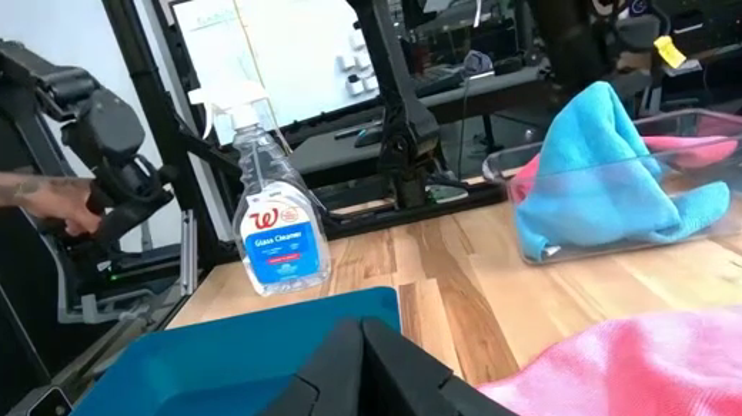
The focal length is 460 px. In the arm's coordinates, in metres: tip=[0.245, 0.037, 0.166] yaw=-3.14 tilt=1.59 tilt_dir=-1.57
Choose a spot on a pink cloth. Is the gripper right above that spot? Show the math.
Pink cloth: pixel (661, 371)
Where the gripper would land: below the image
Gap right in the image ≈ 0.168 m
Gap up in the image ≈ 0.149 m
Image right, in the arm's axes = (cos(yaw), sin(yaw)) = (cos(-3.14), sin(-3.14)) = (-1.000, -0.002)
Image up, in the arm's axes = (-sin(yaw), cos(yaw)) = (0.002, -1.000)
Move = gap right * image right + gap up * image up = 0.168 * (-1.000, -0.002) + 0.149 * (0.002, -1.000) = (-0.168, -0.149) m
New position = tip + move = (0.245, 0.037) + (-0.168, -0.149) = (0.077, -0.112) m
Length of the move = sqrt((-0.168)^2 + (-0.149)^2) = 0.225 m
Lined up (within 0.02 m)? 0.225 >= 0.02, so no
